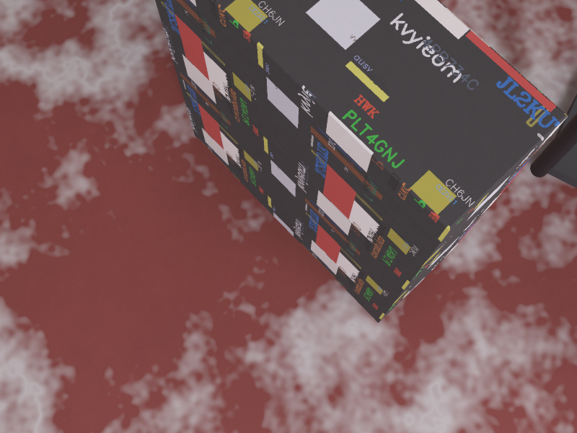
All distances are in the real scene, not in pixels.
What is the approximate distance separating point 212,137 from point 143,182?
0.060m

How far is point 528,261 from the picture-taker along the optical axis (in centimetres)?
48.3

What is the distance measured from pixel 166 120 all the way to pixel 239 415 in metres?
0.185

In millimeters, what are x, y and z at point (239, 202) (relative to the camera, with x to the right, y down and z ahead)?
(-30, -9, 492)

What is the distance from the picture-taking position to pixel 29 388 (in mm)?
462

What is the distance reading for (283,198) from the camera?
1.417ft

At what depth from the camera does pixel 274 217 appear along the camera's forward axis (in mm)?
490

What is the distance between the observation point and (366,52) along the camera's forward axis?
284mm

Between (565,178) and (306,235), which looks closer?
(306,235)

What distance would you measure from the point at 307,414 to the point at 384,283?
11.1cm

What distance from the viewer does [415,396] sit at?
462 millimetres

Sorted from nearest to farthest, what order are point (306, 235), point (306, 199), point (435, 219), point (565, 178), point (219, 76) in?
point (435, 219) < point (219, 76) < point (306, 199) < point (306, 235) < point (565, 178)

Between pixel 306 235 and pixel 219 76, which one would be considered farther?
pixel 306 235

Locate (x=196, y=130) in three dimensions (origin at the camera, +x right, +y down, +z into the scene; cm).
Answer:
(-5.5, -5.1, 48.8)

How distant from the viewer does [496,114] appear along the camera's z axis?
0.277 metres

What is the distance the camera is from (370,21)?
0.287 meters

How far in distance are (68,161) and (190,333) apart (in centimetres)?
13.2

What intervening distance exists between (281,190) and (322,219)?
3.6 centimetres

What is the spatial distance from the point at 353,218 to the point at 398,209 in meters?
0.058

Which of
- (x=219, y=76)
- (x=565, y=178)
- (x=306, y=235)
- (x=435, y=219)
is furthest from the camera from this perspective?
(x=565, y=178)

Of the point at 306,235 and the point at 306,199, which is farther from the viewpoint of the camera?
the point at 306,235

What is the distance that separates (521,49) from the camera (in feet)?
1.709

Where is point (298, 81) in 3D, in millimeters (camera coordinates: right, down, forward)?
(3, -47, 281)
